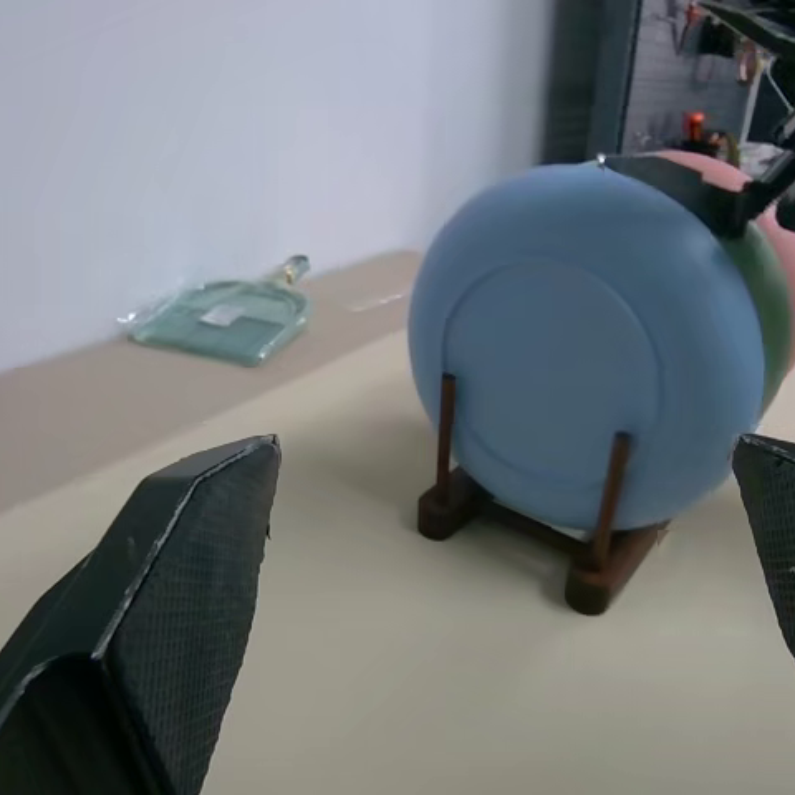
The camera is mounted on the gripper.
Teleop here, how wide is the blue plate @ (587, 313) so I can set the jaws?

~16.1 cm.

